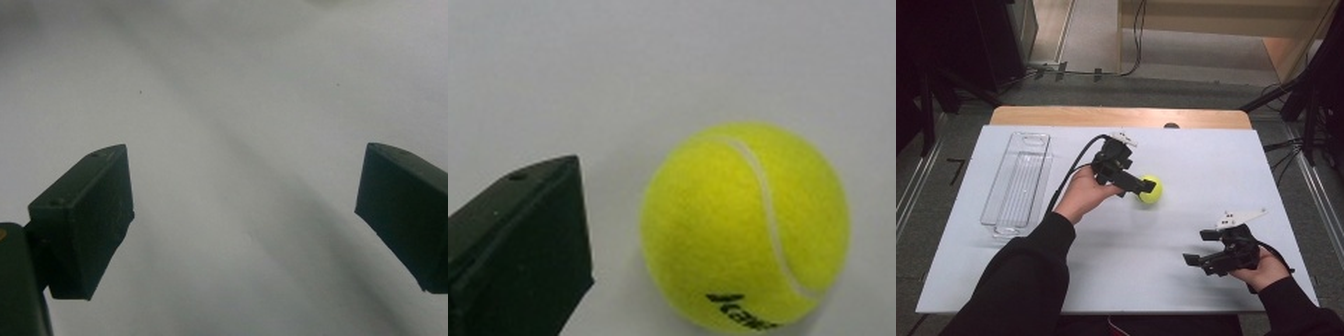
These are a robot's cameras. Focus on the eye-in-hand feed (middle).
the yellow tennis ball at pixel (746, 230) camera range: 0.140m.
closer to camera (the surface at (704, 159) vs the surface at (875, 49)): The surface at (704, 159).
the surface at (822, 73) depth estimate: 0.244m.
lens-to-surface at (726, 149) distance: 0.150m.
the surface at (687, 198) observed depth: 0.147m.
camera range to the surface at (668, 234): 0.149m.
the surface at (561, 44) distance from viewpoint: 0.237m.
